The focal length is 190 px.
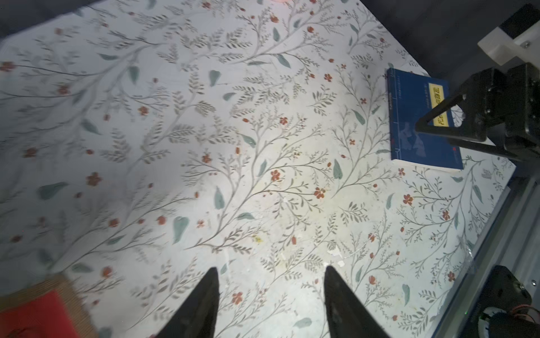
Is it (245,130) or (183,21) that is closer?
(245,130)

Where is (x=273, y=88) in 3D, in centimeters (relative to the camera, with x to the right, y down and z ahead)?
(0.6, -13.0, 33.0)

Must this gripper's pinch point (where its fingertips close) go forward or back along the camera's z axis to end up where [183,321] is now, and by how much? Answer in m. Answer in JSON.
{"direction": "back", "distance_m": 0.032}

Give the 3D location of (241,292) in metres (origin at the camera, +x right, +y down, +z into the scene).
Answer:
(-0.037, 0.152, 0.249)

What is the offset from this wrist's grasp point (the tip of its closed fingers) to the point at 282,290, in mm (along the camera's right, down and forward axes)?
(17, 105, 163)

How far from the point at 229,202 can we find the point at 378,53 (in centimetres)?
41.5

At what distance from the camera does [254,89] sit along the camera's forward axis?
322 mm

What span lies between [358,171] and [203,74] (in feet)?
0.98

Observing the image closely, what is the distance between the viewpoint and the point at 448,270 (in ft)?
1.02

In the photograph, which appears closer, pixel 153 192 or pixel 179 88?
pixel 153 192

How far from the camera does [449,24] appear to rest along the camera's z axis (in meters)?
0.36

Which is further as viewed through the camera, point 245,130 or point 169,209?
point 245,130

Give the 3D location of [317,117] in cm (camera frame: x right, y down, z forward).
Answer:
(8.4, -8.4, 33.3)

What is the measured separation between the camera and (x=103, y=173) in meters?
0.25

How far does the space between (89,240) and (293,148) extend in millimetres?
294

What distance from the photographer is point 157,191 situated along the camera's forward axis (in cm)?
25.8

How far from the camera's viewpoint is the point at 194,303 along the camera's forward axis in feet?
0.23

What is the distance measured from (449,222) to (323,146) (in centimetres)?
25.7

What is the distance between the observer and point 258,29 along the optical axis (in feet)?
1.16

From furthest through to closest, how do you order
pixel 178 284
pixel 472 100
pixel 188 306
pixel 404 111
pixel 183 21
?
pixel 404 111 → pixel 183 21 → pixel 178 284 → pixel 472 100 → pixel 188 306

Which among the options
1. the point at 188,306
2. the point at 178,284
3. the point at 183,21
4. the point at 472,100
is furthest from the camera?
the point at 183,21

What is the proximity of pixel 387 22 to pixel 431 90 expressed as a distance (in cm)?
18.3

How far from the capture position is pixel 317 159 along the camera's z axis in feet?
1.03

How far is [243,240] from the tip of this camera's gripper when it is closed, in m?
0.18

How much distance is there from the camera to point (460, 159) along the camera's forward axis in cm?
35.1

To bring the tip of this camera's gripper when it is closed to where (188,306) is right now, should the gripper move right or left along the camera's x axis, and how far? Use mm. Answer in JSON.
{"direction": "left", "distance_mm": 30}

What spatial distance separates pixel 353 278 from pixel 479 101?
0.811 ft
